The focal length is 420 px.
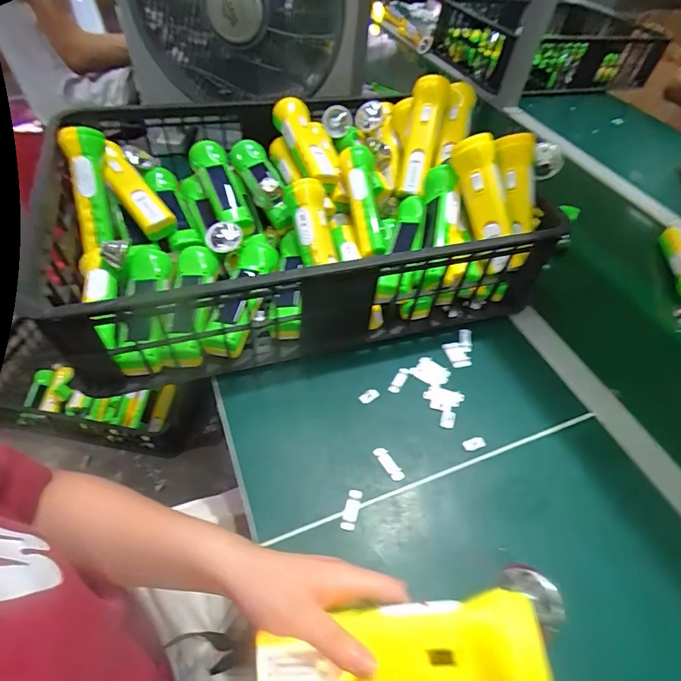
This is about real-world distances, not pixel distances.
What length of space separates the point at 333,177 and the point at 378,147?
9.3 cm

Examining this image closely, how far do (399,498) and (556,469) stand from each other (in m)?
0.17

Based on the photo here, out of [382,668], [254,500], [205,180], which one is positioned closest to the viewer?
[382,668]

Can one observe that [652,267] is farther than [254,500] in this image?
Yes

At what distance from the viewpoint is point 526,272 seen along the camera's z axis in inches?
21.05

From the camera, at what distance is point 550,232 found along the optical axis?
0.48 meters

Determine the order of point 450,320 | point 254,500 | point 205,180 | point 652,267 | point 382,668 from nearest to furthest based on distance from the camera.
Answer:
point 382,668, point 254,500, point 450,320, point 205,180, point 652,267

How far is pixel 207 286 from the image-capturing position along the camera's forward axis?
1.267 feet

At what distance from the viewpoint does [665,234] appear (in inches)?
28.33

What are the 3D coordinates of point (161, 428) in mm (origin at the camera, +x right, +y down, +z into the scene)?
(-481, 236, 1124)

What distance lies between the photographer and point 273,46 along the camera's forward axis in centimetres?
69.7

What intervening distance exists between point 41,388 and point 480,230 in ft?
4.19

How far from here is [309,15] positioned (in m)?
0.66

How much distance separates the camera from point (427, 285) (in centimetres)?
50.2

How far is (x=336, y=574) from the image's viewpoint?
0.27m

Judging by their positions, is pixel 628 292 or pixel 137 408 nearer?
pixel 628 292

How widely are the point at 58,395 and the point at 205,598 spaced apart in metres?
0.96

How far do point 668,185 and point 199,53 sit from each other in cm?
108.1

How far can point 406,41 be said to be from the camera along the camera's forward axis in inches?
50.34

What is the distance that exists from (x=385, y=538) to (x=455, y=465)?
10.5 cm

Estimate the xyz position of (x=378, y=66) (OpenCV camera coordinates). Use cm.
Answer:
(12.6, -91.7, 139.7)

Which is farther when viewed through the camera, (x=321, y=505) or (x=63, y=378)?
(x=63, y=378)

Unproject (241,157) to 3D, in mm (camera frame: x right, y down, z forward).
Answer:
(-146, -269, 614)
